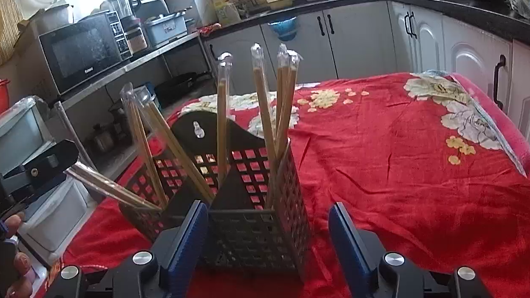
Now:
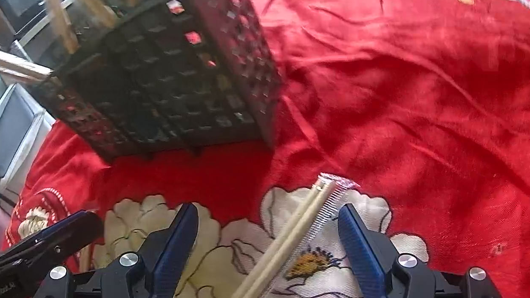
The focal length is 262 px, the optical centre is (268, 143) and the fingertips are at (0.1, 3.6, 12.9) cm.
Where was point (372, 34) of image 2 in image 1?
[375, 207]
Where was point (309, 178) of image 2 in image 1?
out of view
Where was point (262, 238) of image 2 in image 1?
out of view
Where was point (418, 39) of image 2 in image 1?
[406, 212]
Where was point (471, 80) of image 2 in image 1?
[436, 243]
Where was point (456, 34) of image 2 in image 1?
[434, 206]
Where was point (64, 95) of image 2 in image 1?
[156, 224]
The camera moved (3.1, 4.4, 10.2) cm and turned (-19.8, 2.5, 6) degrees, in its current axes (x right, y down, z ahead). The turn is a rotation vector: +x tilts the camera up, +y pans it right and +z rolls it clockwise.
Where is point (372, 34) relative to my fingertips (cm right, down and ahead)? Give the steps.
Same point in image 1: (375, 207)
Lens distortion: too large to triangulate
Estimated depth ≈ 17.0 cm
Right of the camera ≈ 7.7 cm
Down from the camera ≈ -8.0 cm
From the fingertips = (right, down, depth) - fingertips = (7.7, -8.0, 17.0) - (0.1, 3.6, 12.9) = (7.6, -11.6, 4.1) cm
Between the fingers? no
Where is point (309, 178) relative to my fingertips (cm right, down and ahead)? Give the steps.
Same point in image 1: out of view, so can't triangulate
Estimated depth ≈ 13.7 cm
Right of the camera = (x - centre x) · depth / focal length = (309 - 268) · 13.7 / 262 = 2.1 cm
Down from the camera = (y - centre y) · depth / focal length = (178 - 143) · 13.7 / 262 = 1.8 cm
From the fingertips = (right, down, depth) - fingertips = (2.1, 1.8, 13.7) - (0.1, 3.6, 12.9) = (2.0, -1.8, 0.8) cm
Between the fingers? maybe
